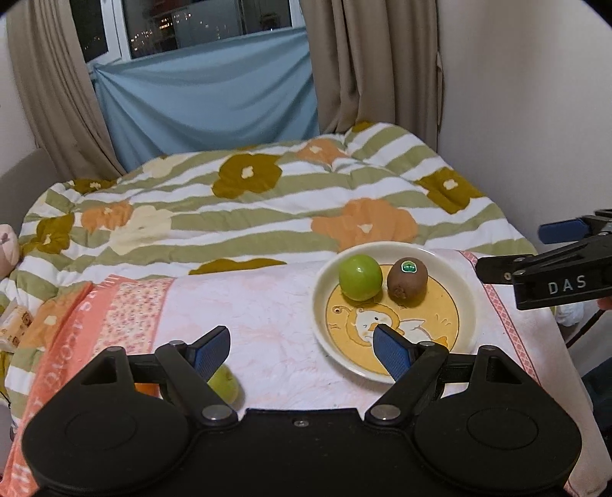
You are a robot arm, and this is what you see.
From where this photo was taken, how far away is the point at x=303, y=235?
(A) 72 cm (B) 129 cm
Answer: (A) 72 cm
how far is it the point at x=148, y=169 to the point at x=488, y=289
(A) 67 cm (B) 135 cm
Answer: (B) 135 cm
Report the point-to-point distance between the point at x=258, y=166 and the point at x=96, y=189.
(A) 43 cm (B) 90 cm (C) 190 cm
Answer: (B) 90 cm
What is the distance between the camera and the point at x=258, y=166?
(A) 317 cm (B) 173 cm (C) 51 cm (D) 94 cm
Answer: (D) 94 cm
